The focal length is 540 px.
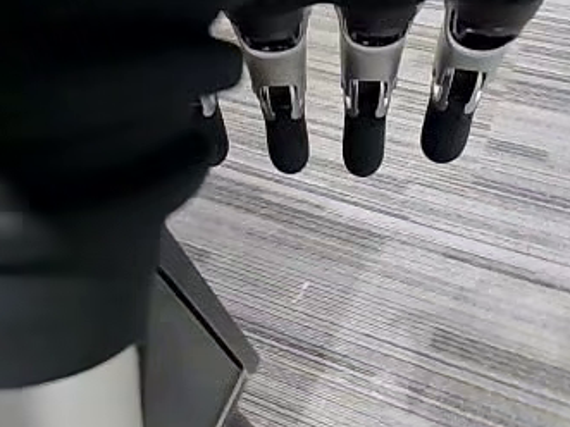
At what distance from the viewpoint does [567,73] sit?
2.718 feet

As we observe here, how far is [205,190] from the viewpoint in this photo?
0.823m

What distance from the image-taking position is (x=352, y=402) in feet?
1.992

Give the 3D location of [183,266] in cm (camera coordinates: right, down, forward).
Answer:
(-5.3, 2.8, 28.9)

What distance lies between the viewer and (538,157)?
755 mm

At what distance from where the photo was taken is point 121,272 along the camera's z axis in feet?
0.236

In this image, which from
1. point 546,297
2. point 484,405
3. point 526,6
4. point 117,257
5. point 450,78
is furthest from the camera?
point 546,297

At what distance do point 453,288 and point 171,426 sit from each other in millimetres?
446

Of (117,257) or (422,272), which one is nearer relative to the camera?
(117,257)

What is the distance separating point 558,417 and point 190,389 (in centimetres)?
43.7

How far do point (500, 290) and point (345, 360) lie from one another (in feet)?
0.702

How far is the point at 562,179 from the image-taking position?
0.727 meters

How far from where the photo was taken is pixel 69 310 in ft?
0.223

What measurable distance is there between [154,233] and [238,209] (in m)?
0.720

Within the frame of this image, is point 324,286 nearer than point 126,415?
No

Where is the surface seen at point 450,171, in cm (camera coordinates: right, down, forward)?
(23.4, -5.9, 76.7)

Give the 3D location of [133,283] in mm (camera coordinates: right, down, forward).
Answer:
(-21, 10, 75)

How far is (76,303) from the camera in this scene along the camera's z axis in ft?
0.223

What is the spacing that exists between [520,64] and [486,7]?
2.766ft

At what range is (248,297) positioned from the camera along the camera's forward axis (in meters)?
0.710

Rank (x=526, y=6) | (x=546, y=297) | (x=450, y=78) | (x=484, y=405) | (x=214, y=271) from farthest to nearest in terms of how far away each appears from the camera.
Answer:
1. (x=214, y=271)
2. (x=546, y=297)
3. (x=484, y=405)
4. (x=450, y=78)
5. (x=526, y=6)

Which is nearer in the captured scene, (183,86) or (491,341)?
(183,86)

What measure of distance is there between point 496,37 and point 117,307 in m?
0.093
